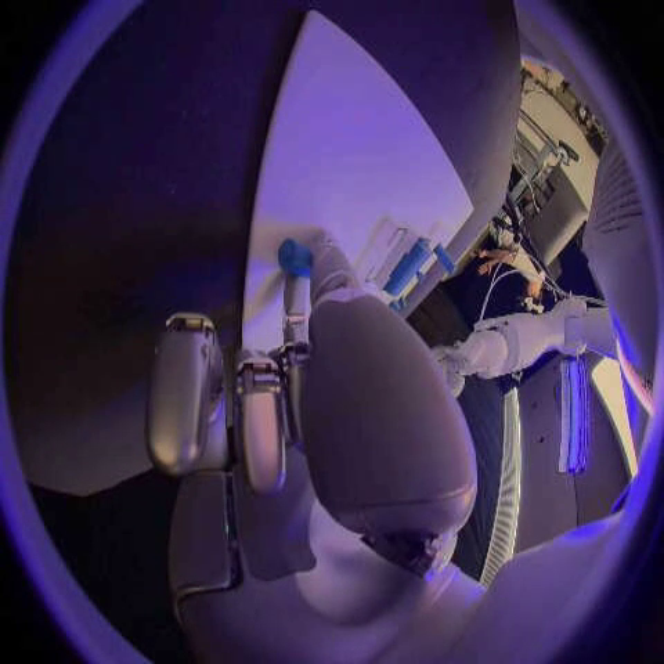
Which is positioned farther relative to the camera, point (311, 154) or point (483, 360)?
point (483, 360)

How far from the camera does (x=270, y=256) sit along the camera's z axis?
0.102 m

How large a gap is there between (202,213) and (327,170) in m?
0.062

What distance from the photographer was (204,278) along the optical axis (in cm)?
8.6

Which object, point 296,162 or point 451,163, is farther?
point 451,163

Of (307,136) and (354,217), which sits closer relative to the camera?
(307,136)

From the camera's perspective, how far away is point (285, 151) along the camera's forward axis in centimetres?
6.3

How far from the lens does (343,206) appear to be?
0.349 feet

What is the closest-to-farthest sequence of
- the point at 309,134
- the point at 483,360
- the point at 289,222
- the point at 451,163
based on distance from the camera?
the point at 309,134, the point at 289,222, the point at 451,163, the point at 483,360

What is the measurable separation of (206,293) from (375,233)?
13.3 centimetres

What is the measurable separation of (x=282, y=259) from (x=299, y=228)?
0.056 feet

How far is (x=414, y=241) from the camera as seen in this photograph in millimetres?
159

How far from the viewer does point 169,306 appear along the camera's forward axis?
8.0 cm

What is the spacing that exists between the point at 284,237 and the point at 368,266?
9.5cm

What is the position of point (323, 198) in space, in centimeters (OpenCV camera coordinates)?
(-0.2, -5.9, 9.3)

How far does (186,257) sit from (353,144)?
94 mm

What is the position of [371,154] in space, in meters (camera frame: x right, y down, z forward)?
(0.025, -0.081, 0.086)

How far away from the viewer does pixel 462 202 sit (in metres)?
0.211

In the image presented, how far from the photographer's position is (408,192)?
0.428 feet

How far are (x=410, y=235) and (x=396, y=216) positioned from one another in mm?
20

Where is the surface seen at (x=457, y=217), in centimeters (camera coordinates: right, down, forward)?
(21.3, -14.9, 24.0)

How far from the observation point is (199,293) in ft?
0.297

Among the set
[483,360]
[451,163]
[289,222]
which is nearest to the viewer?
[289,222]
